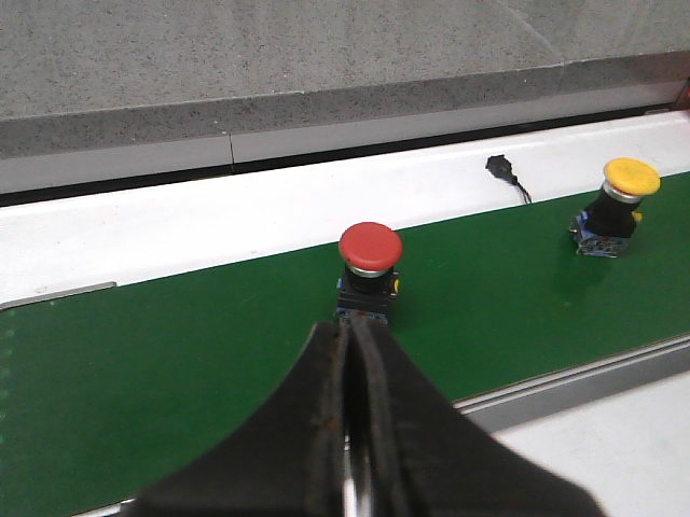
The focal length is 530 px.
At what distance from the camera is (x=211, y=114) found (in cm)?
50.6

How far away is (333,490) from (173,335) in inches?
12.09

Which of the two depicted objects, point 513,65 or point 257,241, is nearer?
point 257,241

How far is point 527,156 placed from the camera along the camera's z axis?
24.34 inches

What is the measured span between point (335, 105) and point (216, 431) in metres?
0.34

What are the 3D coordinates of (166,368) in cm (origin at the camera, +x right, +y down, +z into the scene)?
(-11.2, 8.4, 33.3)

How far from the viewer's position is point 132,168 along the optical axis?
1.770 feet

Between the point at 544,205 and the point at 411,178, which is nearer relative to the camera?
the point at 544,205

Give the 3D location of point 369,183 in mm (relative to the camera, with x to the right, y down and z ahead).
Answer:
(25, -55, 571)

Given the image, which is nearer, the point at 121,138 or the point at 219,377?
the point at 219,377

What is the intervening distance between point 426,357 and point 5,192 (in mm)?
436

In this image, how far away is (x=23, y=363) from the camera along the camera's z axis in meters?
0.33

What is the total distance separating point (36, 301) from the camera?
14.26 inches

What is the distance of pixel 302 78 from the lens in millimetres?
531

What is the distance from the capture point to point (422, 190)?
1.863 ft

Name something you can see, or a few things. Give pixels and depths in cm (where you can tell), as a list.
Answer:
- red button [370,271]: 31.1 cm
- wire [502,170]
- yellow button [618,206]: 38.0 cm

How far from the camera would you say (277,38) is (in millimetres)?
586

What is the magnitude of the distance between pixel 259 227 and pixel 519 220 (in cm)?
24.1
